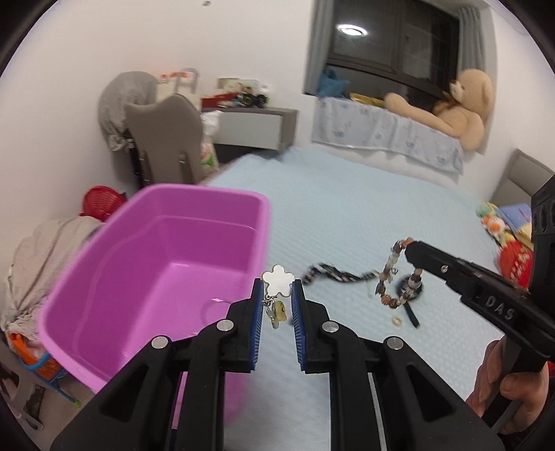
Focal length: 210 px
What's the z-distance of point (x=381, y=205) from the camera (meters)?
about 0.805 meters
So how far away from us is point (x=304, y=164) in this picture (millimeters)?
about 1091 millimeters
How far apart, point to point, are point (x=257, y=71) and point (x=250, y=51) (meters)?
about 0.171 meters
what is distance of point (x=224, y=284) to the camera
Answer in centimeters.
about 42.5 centimeters
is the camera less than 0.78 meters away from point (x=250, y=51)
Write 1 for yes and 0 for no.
0
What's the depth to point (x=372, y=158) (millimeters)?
about 1286 millimeters
